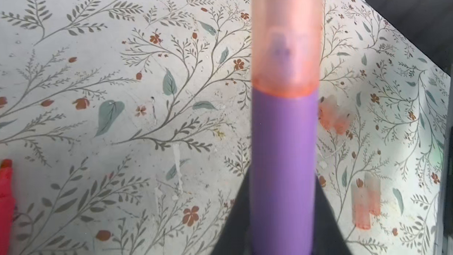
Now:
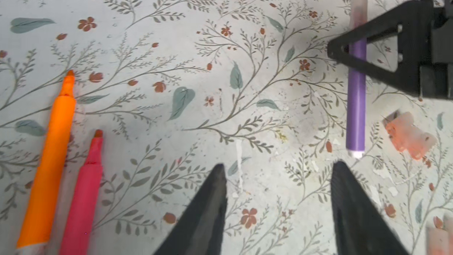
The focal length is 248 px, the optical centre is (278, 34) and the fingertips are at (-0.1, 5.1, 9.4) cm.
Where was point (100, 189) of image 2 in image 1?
[13, 223]
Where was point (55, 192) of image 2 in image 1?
out of view
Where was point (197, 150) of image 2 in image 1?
[131, 162]
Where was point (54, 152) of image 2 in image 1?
out of view
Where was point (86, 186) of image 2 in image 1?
out of view
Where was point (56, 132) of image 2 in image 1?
out of view
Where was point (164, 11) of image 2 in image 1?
[81, 23]
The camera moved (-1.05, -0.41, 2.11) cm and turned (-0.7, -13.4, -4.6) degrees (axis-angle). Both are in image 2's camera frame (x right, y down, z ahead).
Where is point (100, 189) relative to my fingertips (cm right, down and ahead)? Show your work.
Match in image 1: (13, 223)
Lens distortion: small
With the camera's turn undone = (13, 223) rotated by (0.7, 13.4, 4.6) degrees = (105, 169)
Shift in y = 169 - 189 = -20 px
Pixels from centre = 169 - 34 = 135 px
Depth = (focal length * move down - pixels from centre * move ahead) / shift = (248 * (-0.41) - 135 * 2.11) / (-20) = (-101.68 - 284.85) / (-20) = -386.53 / (-20) = 19.3 cm
Right of the camera ~ -13.9 cm
Down from the camera ~ 11.2 cm
From the fingertips = (right, down, depth) - fingertips = (-13.9, 11.2, 19.3) - (-0.1, 5.1, 9.4) = (-13.8, 6.1, 9.9) cm
Between the fingers? no
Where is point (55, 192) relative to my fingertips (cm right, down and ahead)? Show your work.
Match in image 1: out of view, so can't triangulate
Estimated depth ~ 17.3 cm
Right of the camera ~ -15.6 cm
Down from the camera ~ 10.3 cm
From the fingertips = (right, down, depth) - fingertips = (-15.6, 10.3, 17.3) - (-0.1, 5.1, 9.4) = (-15.5, 5.2, 7.9) cm
Between the fingers? no
